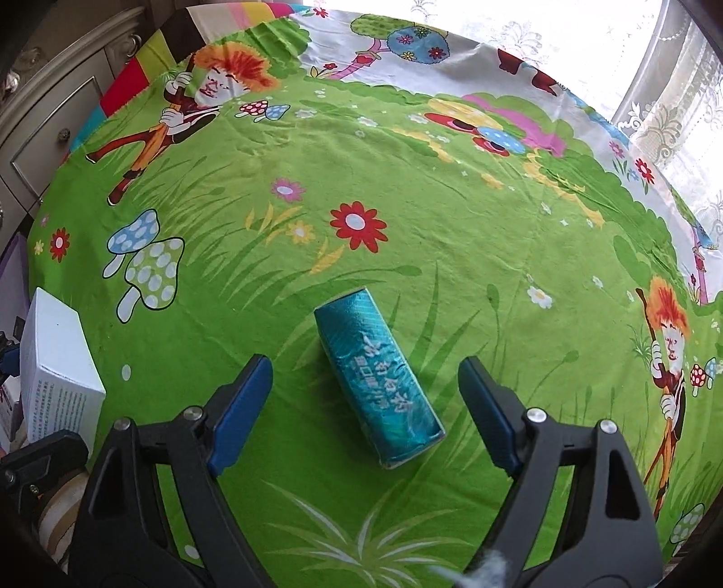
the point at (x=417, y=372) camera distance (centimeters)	13
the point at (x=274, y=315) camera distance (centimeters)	14
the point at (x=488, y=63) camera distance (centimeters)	28
